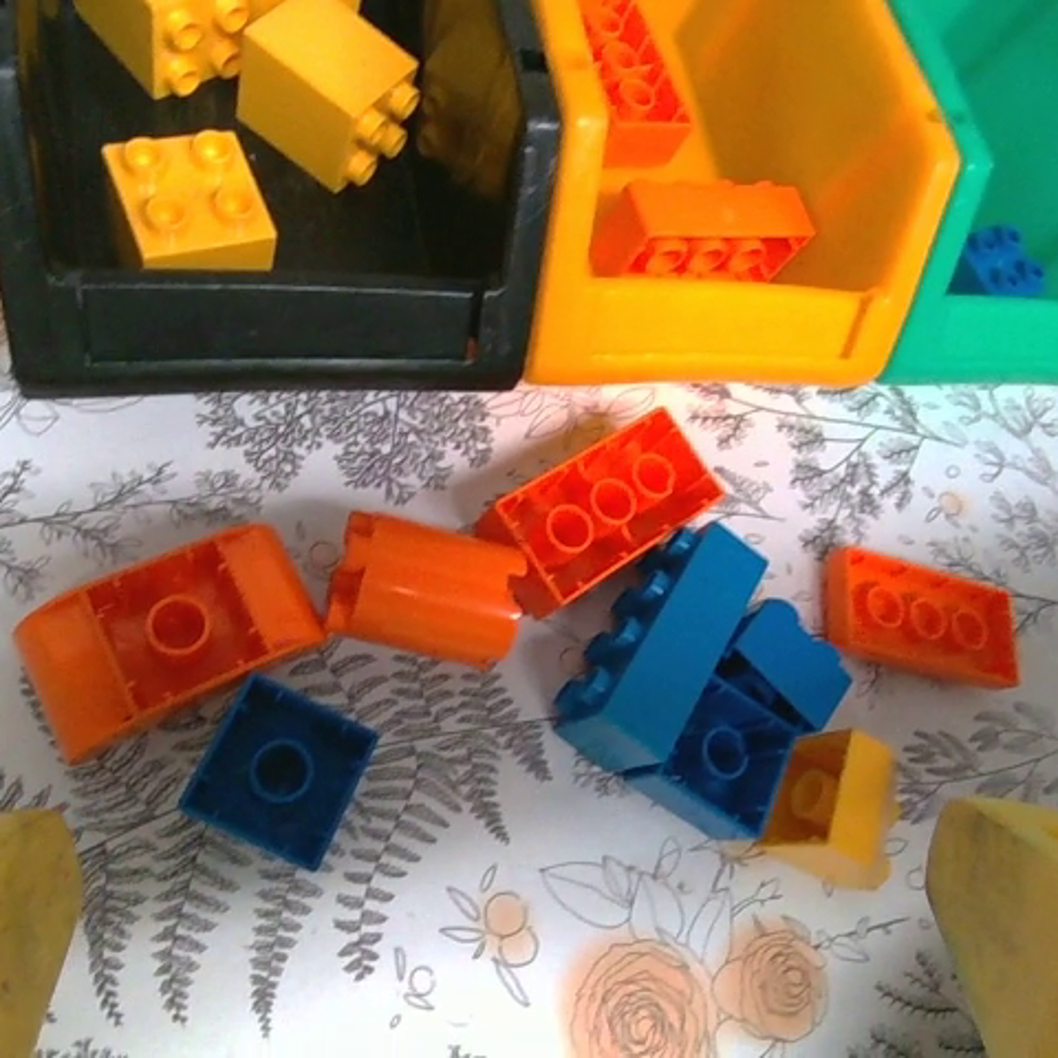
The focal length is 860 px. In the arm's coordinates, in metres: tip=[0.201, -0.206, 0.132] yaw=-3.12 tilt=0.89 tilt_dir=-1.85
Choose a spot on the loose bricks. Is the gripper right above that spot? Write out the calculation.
Loose bricks: pixel (607, 503)
Spot straight below the gripper: (325, 864)
Gap right in the picture ≈ 0.070 m
Gap up in the picture ≈ 0.093 m
Picture right, in the arm's axes = (cos(yaw), sin(yaw)) = (cos(-3.12), sin(-3.12)) = (-1.000, -0.022)
Picture up, in the arm's axes = (-sin(yaw), cos(yaw)) = (0.022, -1.000)
Move = gap right × picture right + gap up × picture up = 0.070 × (-1.000, -0.022) + 0.093 × (0.022, -1.000) = (-0.068, -0.095) m
New position = tip + move = (0.201, -0.206) + (-0.068, -0.095) = (0.133, -0.301) m
Length of the move = √((-0.068)² + (-0.095)²) = 0.117 m
Lined up (within 0.02 m)? 0.117 ≥ 0.02, so no
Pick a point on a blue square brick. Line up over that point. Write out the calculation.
Blue square brick: pixel (281, 768)
Spot straight below the gripper: (325, 864)
Gap right in the picture ≈ -0.014 m
Gap up in the picture ≈ 0.019 m
Picture right, in the arm's axes = (cos(yaw), sin(yaw)) = (cos(-3.12), sin(-3.12)) = (-1.000, -0.022)
Picture up, in the arm's axes = (-sin(yaw), cos(yaw)) = (0.022, -1.000)
Move = gap right × picture right + gap up × picture up = -0.014 × (-1.000, -0.022) + 0.019 × (0.022, -1.000) = (0.014, -0.019) m
New position = tip + move = (0.201, -0.206) + (0.014, -0.019) = (0.215, -0.225) m
Length of the move = √(0.014² + (-0.019)²) = 0.024 m
Already lined up (within 0.02 m)? 0.024 ≥ 0.02, so no
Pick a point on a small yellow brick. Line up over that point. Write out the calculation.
Small yellow brick: pixel (827, 799)
Spot straight below the gripper: (325, 864)
Gap right in the picture ≈ 0.121 m
Gap up in the picture ≈ 0.014 m
Picture right, in the arm's axes = (cos(yaw), sin(yaw)) = (cos(-3.12), sin(-3.12)) = (-1.000, -0.022)
Picture up, in the arm's axes = (-sin(yaw), cos(yaw)) = (0.022, -1.000)
Move = gap right × picture right + gap up × picture up = 0.121 × (-1.000, -0.022) + 0.014 × (0.022, -1.000) = (-0.121, -0.017) m
New position = tip + move = (0.201, -0.206) + (-0.121, -0.017) = (0.080, -0.223) m
Length of the move = √((-0.121)² + (-0.017)²) = 0.122 m
Already lined up (within 0.02 m)? 0.122 ≥ 0.02, so no
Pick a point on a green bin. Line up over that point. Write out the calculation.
Green bin: pixel (1052, 331)
Spot straight below the gripper: (325, 864)
Gap right in the picture ≈ 0.227 m
Gap up in the picture ≈ 0.164 m
Picture right, in the arm's axes = (cos(yaw), sin(yaw)) = (cos(-3.12), sin(-3.12)) = (-1.000, -0.022)
Picture up, in the arm's axes = (-sin(yaw), cos(yaw)) = (0.022, -1.000)
Move = gap right × picture right + gap up × picture up = 0.227 × (-1.000, -0.022) + 0.164 × (0.022, -1.000) = (-0.223, -0.169) m
New position = tip + move = (0.201, -0.206) + (-0.223, -0.169) = (-0.022, -0.375) m
Length of the move = √((-0.223)² + (-0.169)²) = 0.280 m
Already lined up (within 0.02 m)? 0.280 ≥ 0.02, so no
